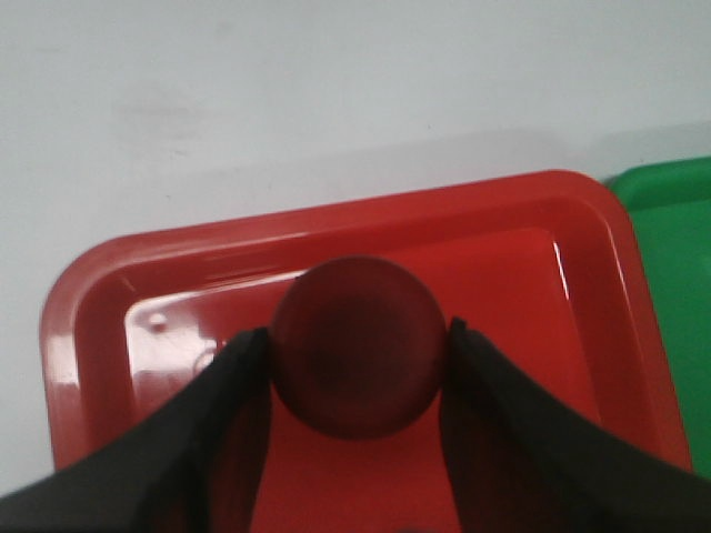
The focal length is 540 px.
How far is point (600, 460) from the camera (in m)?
0.069
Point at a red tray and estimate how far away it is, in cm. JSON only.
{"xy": [533, 200], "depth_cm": 26.4}
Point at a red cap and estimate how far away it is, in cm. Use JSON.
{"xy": [358, 345], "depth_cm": 11.2}
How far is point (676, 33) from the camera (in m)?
0.332
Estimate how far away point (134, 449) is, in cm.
7.2
